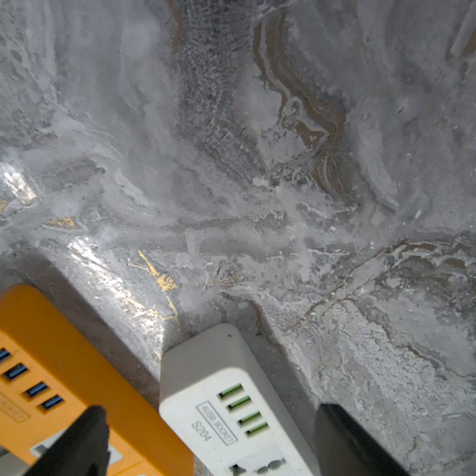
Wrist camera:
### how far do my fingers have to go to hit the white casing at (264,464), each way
29 mm to the right, then 91 mm down, then 42 mm forward.

